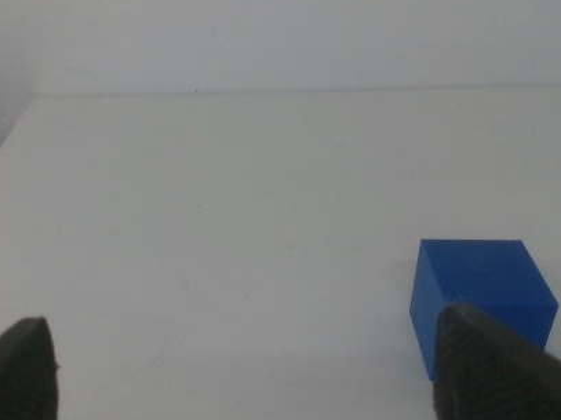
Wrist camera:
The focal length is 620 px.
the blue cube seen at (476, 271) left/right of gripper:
Right
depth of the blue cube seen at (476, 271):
30.0 cm
